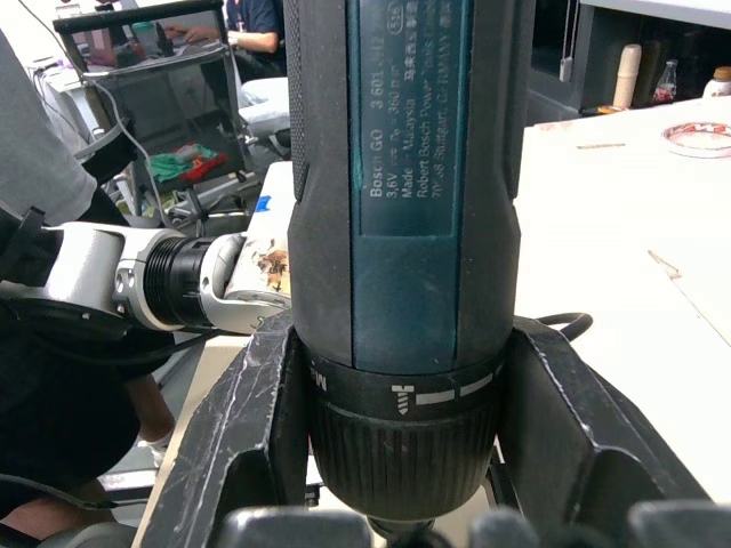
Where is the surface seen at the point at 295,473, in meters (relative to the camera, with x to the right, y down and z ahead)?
(-0.011, 0.030, 0.068)

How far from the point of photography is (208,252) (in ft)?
0.87

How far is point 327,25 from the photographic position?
60mm

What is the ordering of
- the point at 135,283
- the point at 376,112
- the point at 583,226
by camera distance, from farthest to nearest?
the point at 583,226 → the point at 135,283 → the point at 376,112

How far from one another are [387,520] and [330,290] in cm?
4.5

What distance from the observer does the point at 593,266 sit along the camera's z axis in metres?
0.39

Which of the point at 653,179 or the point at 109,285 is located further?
the point at 653,179

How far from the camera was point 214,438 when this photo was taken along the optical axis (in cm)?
6.0

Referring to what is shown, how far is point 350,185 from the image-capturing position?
6.4 centimetres

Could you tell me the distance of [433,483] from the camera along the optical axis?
77 millimetres

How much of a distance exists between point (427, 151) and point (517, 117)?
0.02 m

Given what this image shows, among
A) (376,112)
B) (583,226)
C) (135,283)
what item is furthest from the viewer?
(583,226)

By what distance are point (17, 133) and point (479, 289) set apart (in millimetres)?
729

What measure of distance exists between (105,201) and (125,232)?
1.906ft

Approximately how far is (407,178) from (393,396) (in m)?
0.03

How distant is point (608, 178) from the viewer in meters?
0.50

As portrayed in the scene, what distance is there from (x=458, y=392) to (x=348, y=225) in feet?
0.10

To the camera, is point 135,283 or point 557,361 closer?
point 557,361

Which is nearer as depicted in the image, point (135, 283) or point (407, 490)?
point (407, 490)

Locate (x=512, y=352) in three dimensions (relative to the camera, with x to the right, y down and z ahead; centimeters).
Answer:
(2.5, 1.4, 7.9)

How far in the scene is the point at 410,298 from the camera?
66mm

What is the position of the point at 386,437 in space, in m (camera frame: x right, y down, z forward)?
(0.003, 0.027, 0.073)

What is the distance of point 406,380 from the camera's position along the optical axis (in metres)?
0.07
